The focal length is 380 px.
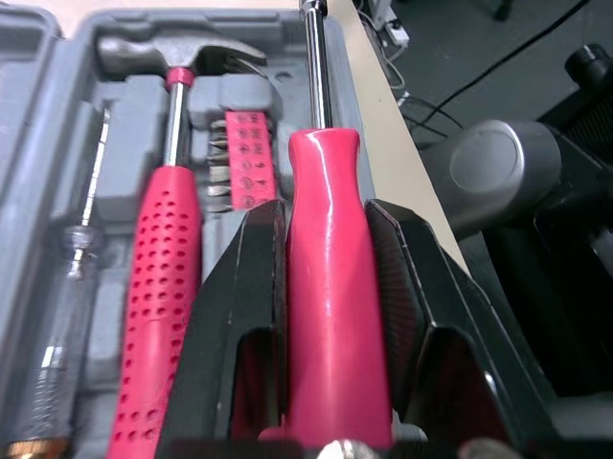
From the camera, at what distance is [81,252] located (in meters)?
0.123

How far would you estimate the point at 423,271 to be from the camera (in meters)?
0.065

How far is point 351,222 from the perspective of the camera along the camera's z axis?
8.4 centimetres

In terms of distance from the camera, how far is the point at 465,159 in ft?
1.092

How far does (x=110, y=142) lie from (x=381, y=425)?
137mm

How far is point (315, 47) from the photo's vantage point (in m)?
0.130

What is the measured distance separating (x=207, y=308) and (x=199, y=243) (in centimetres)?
6.7

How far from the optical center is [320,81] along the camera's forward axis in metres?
0.124

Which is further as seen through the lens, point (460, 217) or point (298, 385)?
point (460, 217)

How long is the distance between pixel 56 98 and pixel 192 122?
0.165 ft

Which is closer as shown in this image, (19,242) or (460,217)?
(19,242)

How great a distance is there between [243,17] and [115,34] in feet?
0.186

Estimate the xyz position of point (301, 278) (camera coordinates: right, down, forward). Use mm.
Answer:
(-1, 10, 77)

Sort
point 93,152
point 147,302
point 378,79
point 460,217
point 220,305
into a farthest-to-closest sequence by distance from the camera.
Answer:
1. point 460,217
2. point 378,79
3. point 93,152
4. point 147,302
5. point 220,305

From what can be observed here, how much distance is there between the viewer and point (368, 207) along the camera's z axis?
0.306ft

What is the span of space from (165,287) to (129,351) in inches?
0.76

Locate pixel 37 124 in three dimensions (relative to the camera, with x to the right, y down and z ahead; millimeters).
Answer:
(-98, -38, 135)

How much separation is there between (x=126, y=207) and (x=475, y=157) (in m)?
0.292

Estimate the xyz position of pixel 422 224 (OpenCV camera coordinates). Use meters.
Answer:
(0.024, -0.001, 0.076)

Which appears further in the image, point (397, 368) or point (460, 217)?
point (460, 217)

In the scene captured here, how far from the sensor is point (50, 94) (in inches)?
5.58

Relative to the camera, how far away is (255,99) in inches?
6.19

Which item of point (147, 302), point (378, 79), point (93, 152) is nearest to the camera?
point (147, 302)
